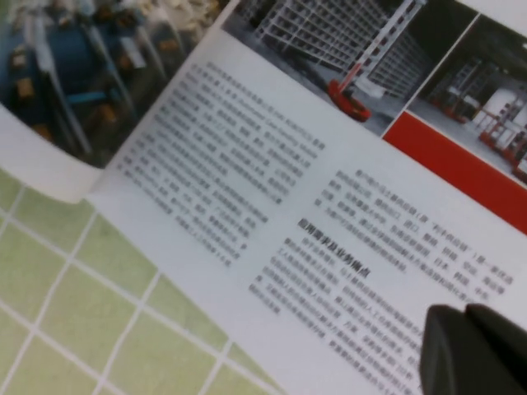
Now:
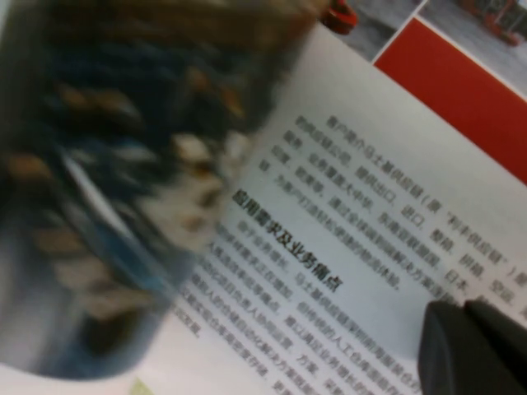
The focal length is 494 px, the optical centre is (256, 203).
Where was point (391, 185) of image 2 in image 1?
[397, 208]
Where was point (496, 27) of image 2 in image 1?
[452, 114]
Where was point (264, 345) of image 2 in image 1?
[322, 317]
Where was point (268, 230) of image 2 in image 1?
[322, 242]
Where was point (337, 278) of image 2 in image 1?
[367, 269]
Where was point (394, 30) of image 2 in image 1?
[392, 118]
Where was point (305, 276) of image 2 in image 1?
[346, 269]
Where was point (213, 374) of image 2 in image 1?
[289, 338]
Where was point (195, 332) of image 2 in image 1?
[276, 312]
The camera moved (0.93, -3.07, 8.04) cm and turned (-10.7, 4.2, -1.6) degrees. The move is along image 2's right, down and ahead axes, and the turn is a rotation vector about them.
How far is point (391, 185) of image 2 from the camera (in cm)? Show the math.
Match in image 1: (397, 208)
Lens distortion: small
With the camera's turn undone = (397, 208) rotated by (10.7, -4.2, 1.6) degrees = (361, 119)
Disparity in y = 119 - 185 = -66 px
Pixels from centre = 119 - 203 = -84 px
Depth = (focal length × move down - pixels from centre × move ahead) / disparity = (494 × (-3.07) - (-84) × 8.04) / (-66) = (-1516.58 - (-675.36)) / (-66) = -841.22 / (-66) = 12.7 cm
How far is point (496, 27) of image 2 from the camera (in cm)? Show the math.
Match in image 1: (452, 114)
Lens distortion: small
With the camera's turn undone = (452, 114) rotated by (10.7, -4.2, 1.6) degrees = (424, 23)
Disparity in x = 424 - 496 = -72 px
Pixels from centre = 424 - 256 = 168 px
Depth = (focal length × move right - pixels from centre × move ahead) / disparity = (494 × 0.93 - 168 × 8.04) / (-72) = (459.42 - 1350.72) / (-72) = -891.3 / (-72) = 12.4 cm
